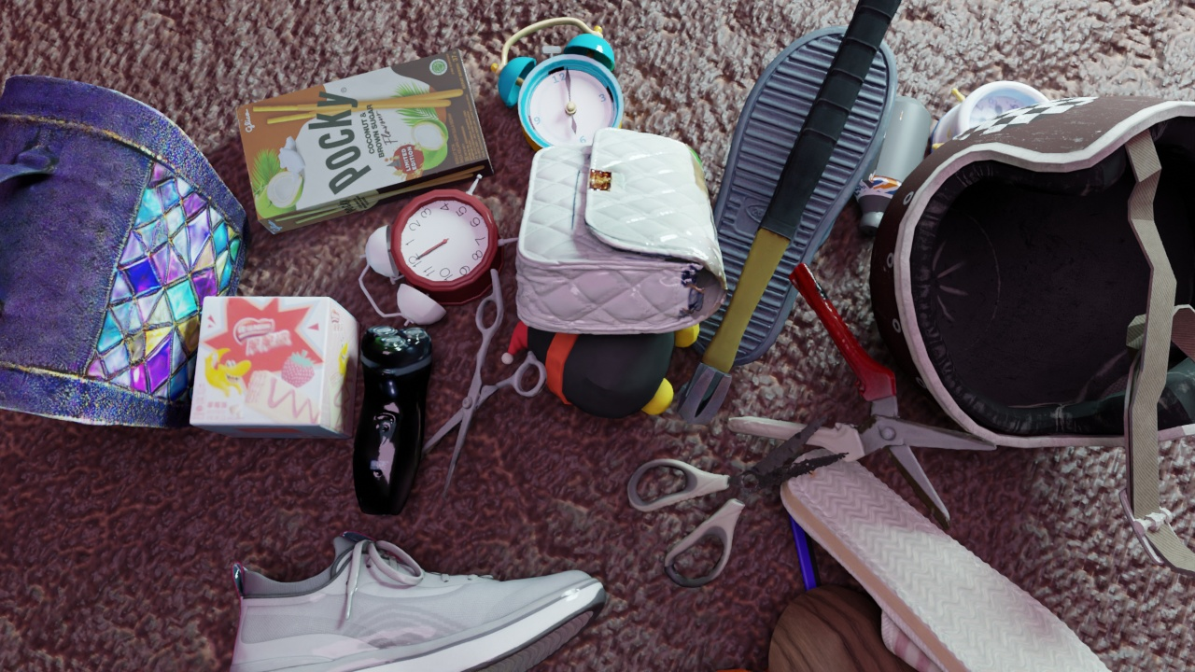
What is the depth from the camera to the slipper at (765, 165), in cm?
65.8
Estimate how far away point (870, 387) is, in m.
0.577
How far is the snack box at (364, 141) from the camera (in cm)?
69.6
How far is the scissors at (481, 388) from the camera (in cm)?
63.0
